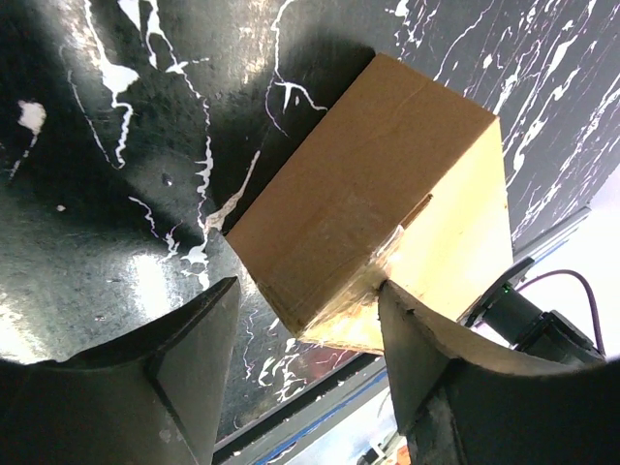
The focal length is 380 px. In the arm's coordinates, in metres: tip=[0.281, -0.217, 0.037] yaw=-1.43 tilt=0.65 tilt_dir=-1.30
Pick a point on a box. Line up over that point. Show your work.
Box: pixel (390, 193)
Spot straight below the gripper: (306, 285)
Offset right in the image ≈ 0.022 m
Offset up in the image ≈ 0.046 m
Image right, in the arm's axes = (cos(yaw), sin(yaw)) = (cos(-1.43), sin(-1.43)) = (0.140, -0.990)
Image up, in the arm's axes = (-sin(yaw), cos(yaw)) = (0.990, 0.140)
Move = offset right × image right + offset up × image up = 0.022 × (0.140, -0.990) + 0.046 × (0.990, 0.140) = (0.049, -0.015) m
New position = tip + move = (0.281, -0.217) + (0.049, -0.015) = (0.330, -0.232) m
Length of the move = √(0.049² + (-0.015)²) = 0.051 m
Lined up already (within 0.02 m)? 0.051 ≥ 0.02, so no
